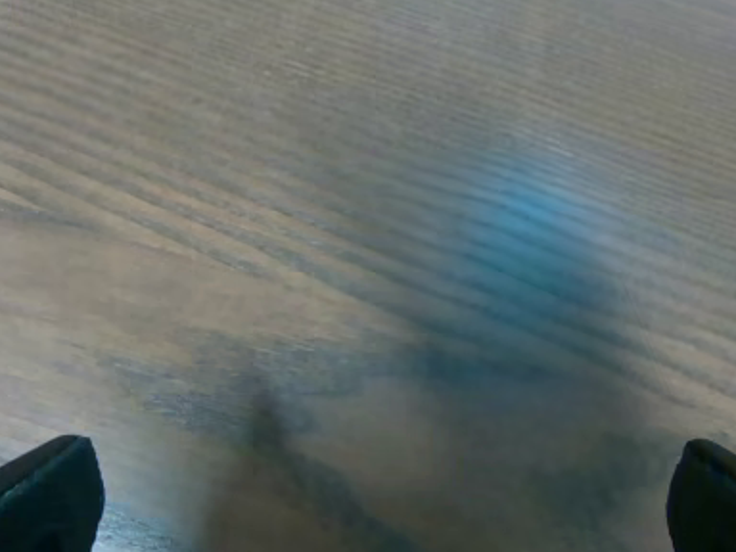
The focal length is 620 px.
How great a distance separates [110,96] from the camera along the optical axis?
0.20 metres

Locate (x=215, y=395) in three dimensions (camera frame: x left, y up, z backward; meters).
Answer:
(0.041, -0.032, -0.171)

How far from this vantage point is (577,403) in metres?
0.18

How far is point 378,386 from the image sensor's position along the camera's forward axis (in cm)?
17.7

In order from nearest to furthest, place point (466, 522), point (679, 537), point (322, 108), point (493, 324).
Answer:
point (679, 537) → point (466, 522) → point (493, 324) → point (322, 108)

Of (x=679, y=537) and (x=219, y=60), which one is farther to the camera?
(x=219, y=60)

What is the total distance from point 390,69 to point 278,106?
4.3 cm

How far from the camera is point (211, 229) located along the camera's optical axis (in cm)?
18.9

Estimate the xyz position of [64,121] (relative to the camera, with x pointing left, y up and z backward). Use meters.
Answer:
(0.097, 0.049, -0.197)

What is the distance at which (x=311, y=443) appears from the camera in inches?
6.67

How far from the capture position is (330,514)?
16.3 centimetres

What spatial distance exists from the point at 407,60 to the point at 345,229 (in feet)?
0.24

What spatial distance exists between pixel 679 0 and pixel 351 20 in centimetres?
14.0

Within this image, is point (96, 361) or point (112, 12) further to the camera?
point (112, 12)

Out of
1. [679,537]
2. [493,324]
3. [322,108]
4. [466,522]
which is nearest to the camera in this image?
[679,537]

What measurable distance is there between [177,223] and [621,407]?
143 mm

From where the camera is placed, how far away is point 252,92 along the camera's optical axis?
8.25 inches

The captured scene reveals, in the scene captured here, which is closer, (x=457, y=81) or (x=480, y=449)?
(x=480, y=449)

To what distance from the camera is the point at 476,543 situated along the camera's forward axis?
16.4 centimetres

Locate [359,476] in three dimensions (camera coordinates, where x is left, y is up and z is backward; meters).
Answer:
(0.002, -0.053, -0.168)

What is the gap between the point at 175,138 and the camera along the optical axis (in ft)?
0.66

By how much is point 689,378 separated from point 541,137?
0.09 meters
